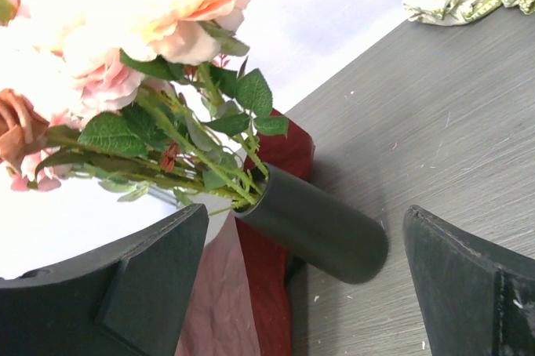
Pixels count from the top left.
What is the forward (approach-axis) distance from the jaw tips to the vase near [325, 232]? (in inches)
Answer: Around 4.8 in to go.
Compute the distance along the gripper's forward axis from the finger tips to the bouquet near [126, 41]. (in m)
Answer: 0.084 m along the approach axis.
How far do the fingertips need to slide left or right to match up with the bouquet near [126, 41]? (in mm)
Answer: That's 93 mm to the left.
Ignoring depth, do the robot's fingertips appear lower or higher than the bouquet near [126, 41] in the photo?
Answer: The robot's fingertips are lower in the photo.
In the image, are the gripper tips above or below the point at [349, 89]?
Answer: The gripper tips appear below the point at [349, 89] in the image.
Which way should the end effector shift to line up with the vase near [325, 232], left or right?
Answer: Confirmed: right.
